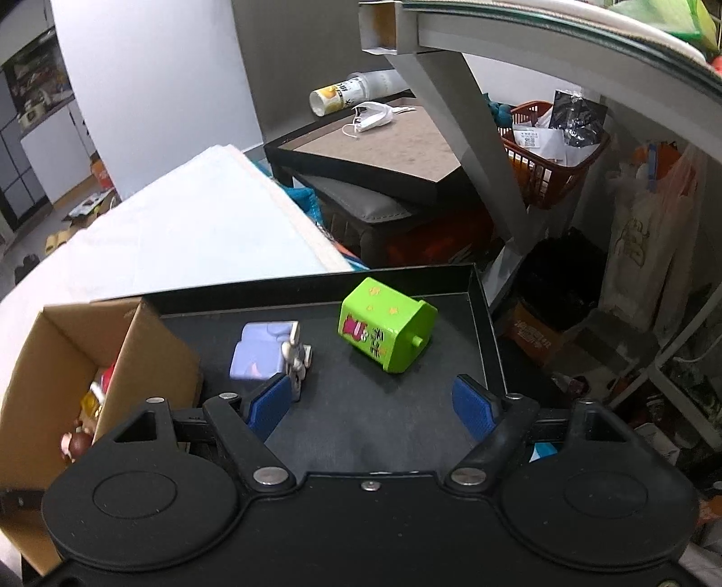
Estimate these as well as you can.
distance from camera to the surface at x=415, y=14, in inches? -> Approximately 5.8 in.
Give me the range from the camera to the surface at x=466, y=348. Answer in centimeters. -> It's roughly 24.6 cm from the lens.
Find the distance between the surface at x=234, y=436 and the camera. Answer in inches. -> Approximately 2.7 in.
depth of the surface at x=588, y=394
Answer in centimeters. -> The surface at x=588, y=394 sits about 64.8 cm away.
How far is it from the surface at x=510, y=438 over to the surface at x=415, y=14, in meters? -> About 0.219 m.
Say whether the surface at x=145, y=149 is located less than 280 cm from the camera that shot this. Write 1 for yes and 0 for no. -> 1
